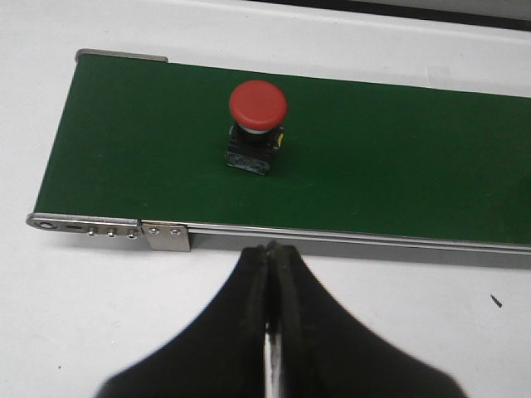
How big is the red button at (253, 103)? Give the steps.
True span ≈ 3.8 cm
Edges: (230, 96), (286, 113)
Span in pixels = √((286 − 230)² + (113 − 96)²) = 59 px
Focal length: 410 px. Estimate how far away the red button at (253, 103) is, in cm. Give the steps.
Distance = focal length × true span / span in pixels = 410 × 3.8 / 59 = 26.4 cm
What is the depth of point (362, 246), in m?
0.384
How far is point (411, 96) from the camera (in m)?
0.377
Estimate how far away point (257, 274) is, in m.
0.102
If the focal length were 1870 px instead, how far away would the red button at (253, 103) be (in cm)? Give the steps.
Distance = focal length × true span / span in pixels = 1870 × 3.8 / 59 = 120.4 cm
